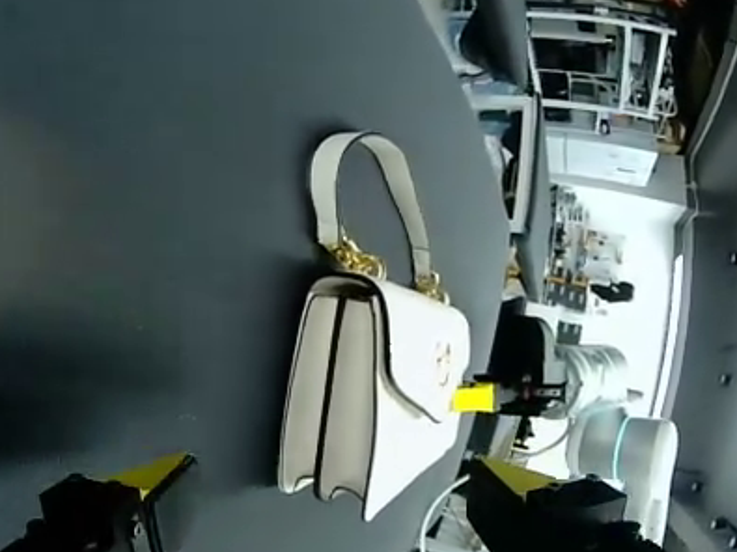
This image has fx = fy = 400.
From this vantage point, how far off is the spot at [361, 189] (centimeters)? It's 26.6 cm away.
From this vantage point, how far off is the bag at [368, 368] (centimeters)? It's 20.2 cm away.
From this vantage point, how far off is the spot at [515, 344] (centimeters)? It's 42.6 cm away.
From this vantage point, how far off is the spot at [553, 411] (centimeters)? It's 38.7 cm away.
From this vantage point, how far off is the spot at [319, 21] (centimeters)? It's 20.2 cm away.
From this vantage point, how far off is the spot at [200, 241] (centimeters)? It's 15.5 cm away.
